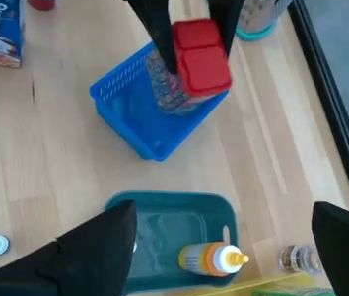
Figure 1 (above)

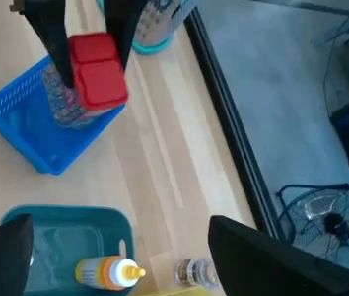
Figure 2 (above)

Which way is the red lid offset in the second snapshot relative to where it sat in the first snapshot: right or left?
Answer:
left
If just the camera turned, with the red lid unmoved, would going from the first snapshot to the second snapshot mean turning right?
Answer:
yes
